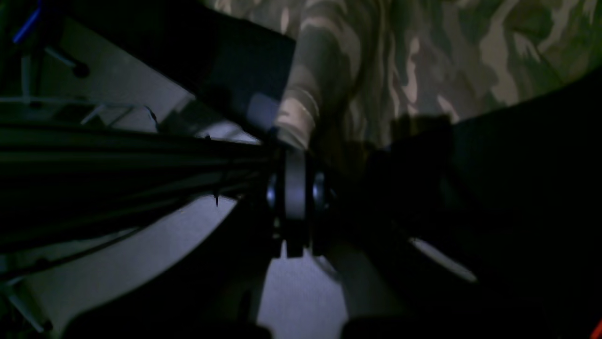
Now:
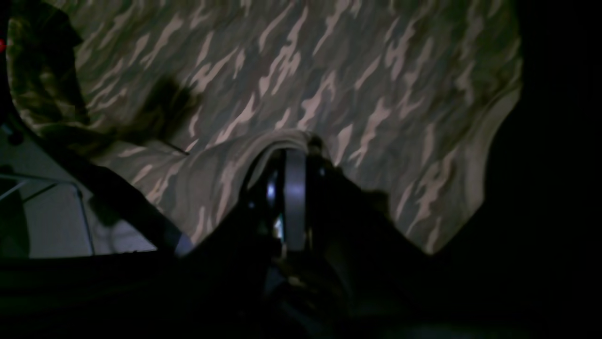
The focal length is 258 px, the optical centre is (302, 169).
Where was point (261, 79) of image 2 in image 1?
out of view
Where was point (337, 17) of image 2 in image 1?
out of view
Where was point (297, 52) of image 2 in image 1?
out of view
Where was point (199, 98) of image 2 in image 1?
out of view
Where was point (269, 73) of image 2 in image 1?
out of view
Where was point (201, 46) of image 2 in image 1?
out of view
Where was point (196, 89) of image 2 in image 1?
out of view
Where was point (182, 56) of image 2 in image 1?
out of view
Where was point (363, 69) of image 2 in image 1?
out of view
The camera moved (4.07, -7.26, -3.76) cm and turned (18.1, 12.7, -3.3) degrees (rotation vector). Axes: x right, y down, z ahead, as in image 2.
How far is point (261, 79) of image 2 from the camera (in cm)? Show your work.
In image 1: out of view, so can't triangulate
Depth by eye ~ 31.8 cm
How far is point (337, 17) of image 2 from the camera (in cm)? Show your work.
In image 1: out of view, so can't triangulate
Depth by eye ~ 33.4 cm
